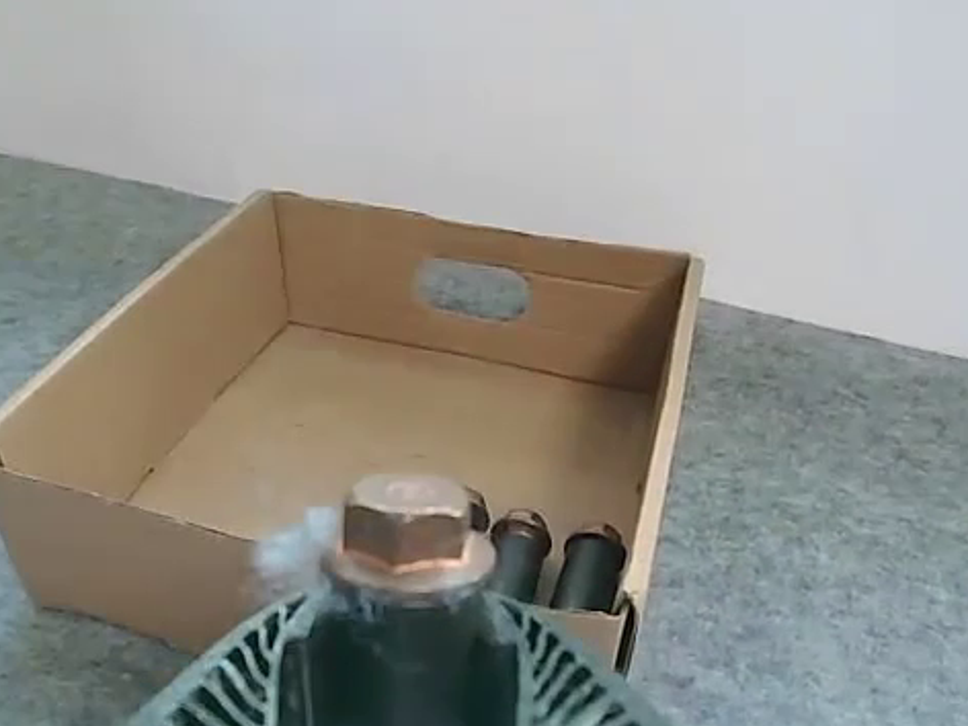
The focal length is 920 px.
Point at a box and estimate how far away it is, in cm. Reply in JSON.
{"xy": [306, 349], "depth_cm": 40.5}
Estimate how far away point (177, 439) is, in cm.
35.1
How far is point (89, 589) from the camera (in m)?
0.276
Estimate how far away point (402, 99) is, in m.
0.445
